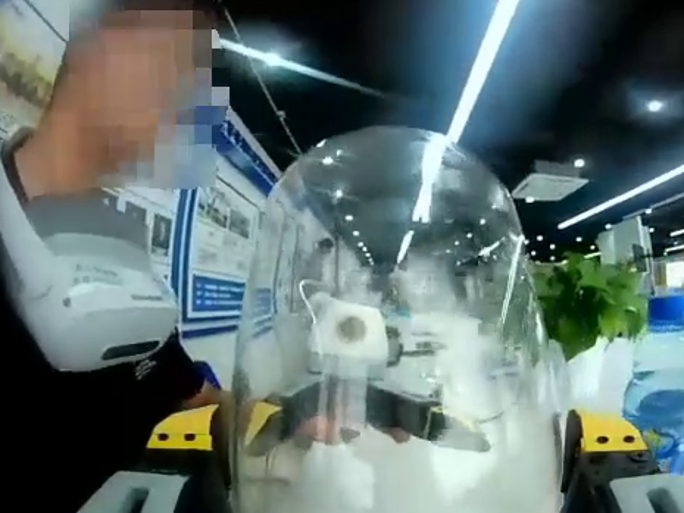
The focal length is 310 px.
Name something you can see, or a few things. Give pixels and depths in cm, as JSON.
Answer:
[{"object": "green plant", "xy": [595, 306], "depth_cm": 44.3}]

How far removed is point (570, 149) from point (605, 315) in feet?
10.43

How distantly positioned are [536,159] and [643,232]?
2.26m

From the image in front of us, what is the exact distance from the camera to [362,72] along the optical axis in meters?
2.30

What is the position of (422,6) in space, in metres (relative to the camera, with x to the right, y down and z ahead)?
(0.466, -1.733, 1.570)

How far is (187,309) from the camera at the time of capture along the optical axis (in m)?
1.79

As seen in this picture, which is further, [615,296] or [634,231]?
[634,231]

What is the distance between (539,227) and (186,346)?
5039 mm

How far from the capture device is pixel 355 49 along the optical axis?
2.07m

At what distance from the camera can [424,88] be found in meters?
2.35

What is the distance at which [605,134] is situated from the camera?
2136 millimetres

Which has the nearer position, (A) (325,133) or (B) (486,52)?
(B) (486,52)

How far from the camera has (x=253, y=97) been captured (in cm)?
260.7

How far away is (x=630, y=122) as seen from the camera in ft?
6.00

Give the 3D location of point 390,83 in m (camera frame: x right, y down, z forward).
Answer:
(0.368, -1.506, 2.365)

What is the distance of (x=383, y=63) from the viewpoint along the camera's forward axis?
85.43 inches

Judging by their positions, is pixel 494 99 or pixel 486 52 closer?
pixel 486 52

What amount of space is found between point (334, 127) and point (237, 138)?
107.6 centimetres
